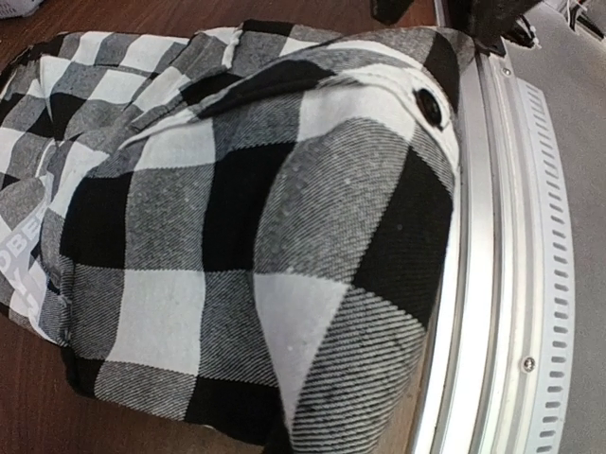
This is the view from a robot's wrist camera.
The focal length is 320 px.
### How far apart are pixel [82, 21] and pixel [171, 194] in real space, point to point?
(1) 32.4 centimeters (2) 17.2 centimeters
(1)

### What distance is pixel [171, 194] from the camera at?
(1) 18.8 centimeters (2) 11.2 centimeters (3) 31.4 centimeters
(2)

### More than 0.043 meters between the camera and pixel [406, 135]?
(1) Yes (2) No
(1)

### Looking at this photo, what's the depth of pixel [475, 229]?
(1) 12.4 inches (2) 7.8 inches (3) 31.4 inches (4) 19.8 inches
(2)

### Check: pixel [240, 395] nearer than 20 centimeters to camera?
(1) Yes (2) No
(1)

